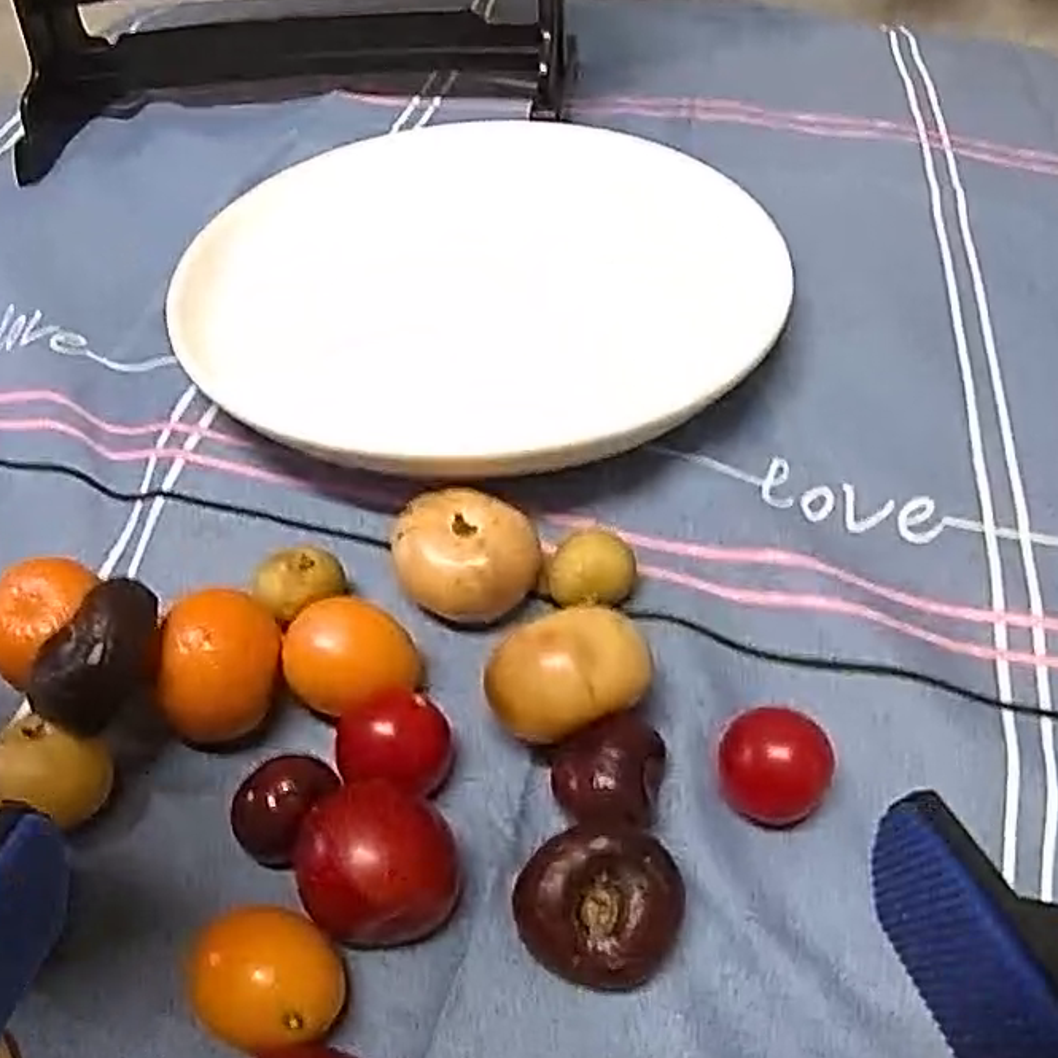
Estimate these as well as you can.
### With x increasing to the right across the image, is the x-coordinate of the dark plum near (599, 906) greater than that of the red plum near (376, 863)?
Yes.

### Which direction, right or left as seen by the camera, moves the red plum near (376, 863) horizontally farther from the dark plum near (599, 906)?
Left.

